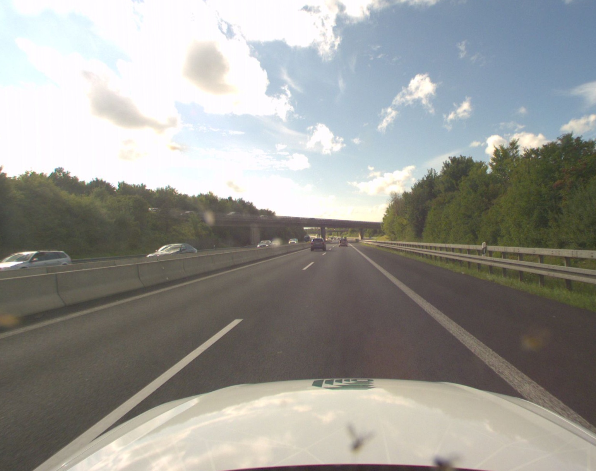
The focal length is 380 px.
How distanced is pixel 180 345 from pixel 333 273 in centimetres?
1140

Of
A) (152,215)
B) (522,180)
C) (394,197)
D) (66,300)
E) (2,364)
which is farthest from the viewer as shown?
(394,197)

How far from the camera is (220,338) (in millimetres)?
6049

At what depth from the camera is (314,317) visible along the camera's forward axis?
7367mm

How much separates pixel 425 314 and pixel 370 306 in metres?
1.43

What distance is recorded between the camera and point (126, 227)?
179 ft

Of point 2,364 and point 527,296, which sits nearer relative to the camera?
point 2,364

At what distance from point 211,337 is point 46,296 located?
5.36 m

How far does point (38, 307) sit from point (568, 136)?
64.4 feet

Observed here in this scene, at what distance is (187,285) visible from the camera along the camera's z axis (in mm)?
13404

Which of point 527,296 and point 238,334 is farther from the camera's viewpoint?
point 527,296

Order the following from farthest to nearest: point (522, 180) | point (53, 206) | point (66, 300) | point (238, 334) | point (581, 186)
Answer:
point (53, 206), point (522, 180), point (581, 186), point (66, 300), point (238, 334)

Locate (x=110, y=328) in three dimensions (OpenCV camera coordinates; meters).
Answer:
(-3.24, 1.63, 7.02)

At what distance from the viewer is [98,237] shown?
47321mm

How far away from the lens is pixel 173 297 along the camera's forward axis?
35.3 feet

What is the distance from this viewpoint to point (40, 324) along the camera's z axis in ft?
25.1

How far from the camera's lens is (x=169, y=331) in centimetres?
659

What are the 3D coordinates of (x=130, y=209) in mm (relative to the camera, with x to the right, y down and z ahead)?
(-24690, -3766, 59595)

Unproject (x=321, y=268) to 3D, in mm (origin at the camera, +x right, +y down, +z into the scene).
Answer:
(1382, 1717, 19918)

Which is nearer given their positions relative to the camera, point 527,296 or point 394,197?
point 527,296

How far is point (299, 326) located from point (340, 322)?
2.50ft

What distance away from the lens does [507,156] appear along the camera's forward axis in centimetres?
2526

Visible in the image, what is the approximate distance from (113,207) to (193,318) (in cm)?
4942
